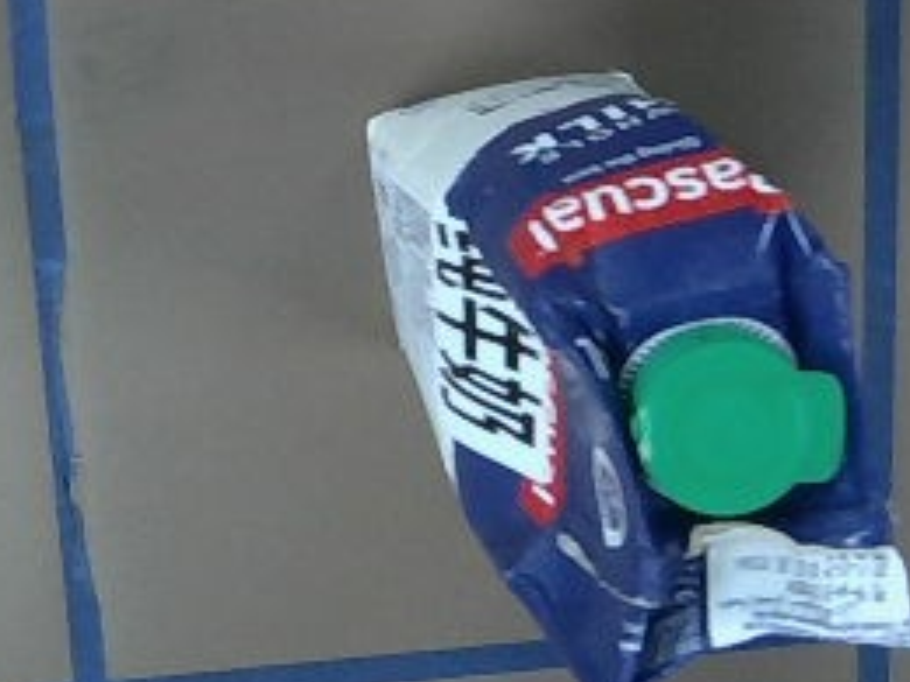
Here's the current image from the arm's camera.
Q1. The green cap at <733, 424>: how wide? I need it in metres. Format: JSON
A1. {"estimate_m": 0.035}

